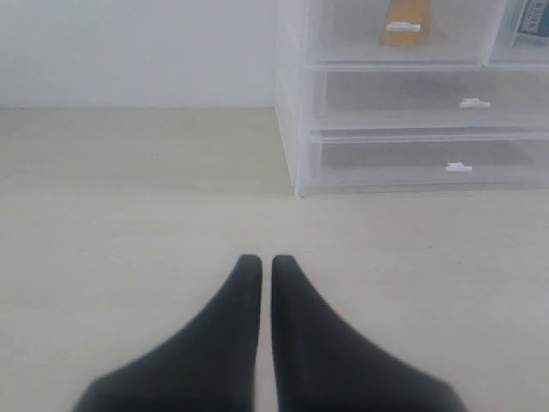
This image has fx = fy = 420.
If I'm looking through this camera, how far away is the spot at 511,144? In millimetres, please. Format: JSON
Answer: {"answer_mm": 454}
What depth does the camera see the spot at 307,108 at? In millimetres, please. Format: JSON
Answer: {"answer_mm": 419}
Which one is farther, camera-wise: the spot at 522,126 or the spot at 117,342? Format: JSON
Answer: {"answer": "spot at 522,126"}
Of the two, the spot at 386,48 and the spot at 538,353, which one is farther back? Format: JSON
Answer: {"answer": "spot at 386,48"}
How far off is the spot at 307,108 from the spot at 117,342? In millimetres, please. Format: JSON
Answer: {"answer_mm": 264}
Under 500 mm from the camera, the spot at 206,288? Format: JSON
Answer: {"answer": true}
